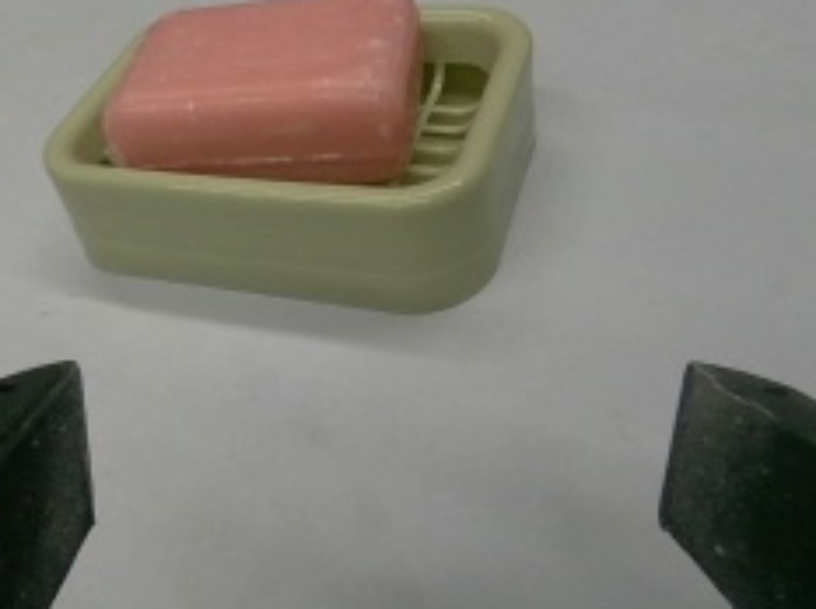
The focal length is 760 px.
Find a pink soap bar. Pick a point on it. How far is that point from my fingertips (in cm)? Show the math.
Where the fingertips would meet: pixel (374, 422), depth ~ 11.2 cm
Pink soap bar: pixel (271, 82), depth ~ 18.0 cm
Forward = object depth - fingertip depth = 18.0 - 11.2 = 6.8 cm
Right of the fingertips ~ -1.9 cm
Down from the fingertips ~ -7.7 cm
Straight-line distance = sqrt(forward**2 + right**2 + down**2) = sqrt(6.8**2 + (-1.9)**2 + (-7.7)**2) = 10.4 cm
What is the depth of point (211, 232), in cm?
19.0
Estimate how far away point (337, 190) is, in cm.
17.0
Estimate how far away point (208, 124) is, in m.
0.183
